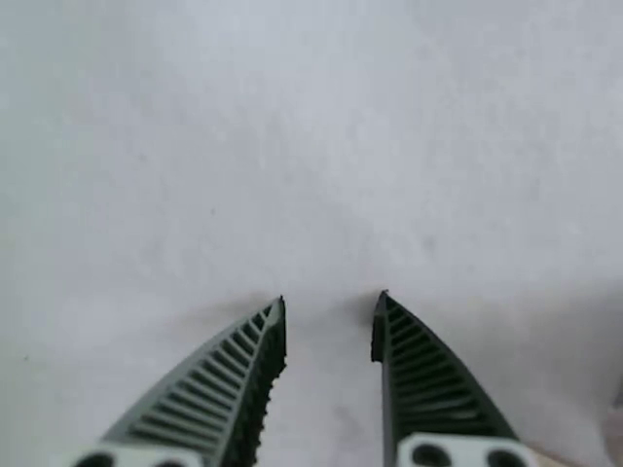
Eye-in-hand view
How far into the scene is pixel 305,314, counting from the camera? Give it in inches.
5.0 inches.
Kindly provide the distance between pixel 212,233 and pixel 426,418. Give it in inches.
3.0 inches.
Has pixel 369,304 got more than 2.5 inches of space between it and the camera? Yes or no?
Yes.
Roughly how far is pixel 596,217 from pixel 305,314 in the actual scene? Give it in inches.
3.3 inches.
Compare pixel 426,418 with pixel 219,65: which one is closer to the camera?
Pixel 426,418.
What distance is pixel 212,233 from the camera at? Give it in inches.
4.9 inches.
Measure how far pixel 369,304 and pixel 603,47 are from each other. Give it in inches.
3.6 inches.
